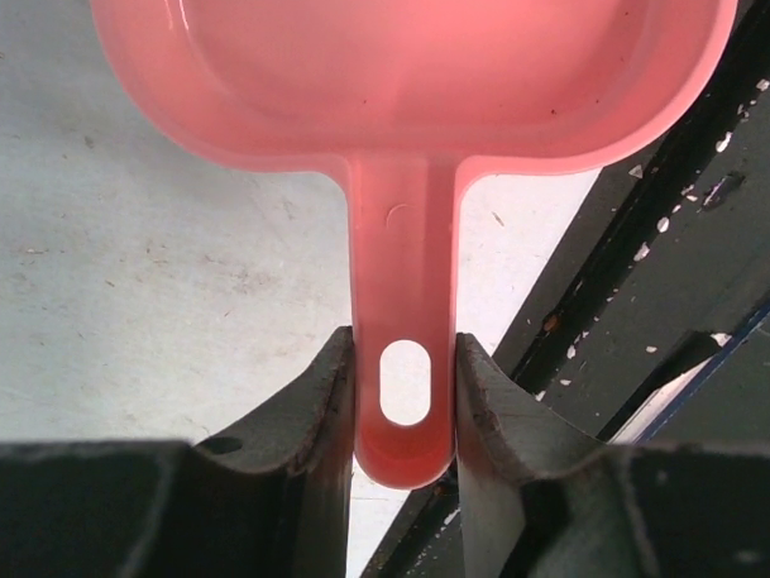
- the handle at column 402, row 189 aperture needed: 24 mm.
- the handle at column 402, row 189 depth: 122 mm.
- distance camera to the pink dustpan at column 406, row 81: 140 mm.
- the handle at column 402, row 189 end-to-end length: 80 mm.
